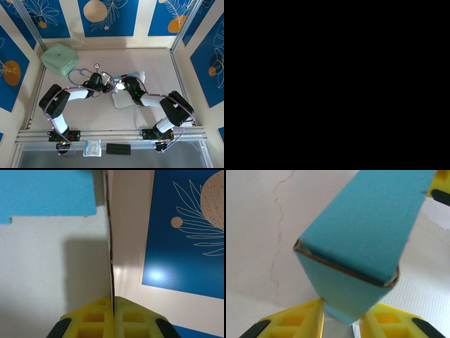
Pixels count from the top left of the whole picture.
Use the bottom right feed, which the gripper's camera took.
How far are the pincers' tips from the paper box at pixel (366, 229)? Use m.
Approximately 0.068 meters
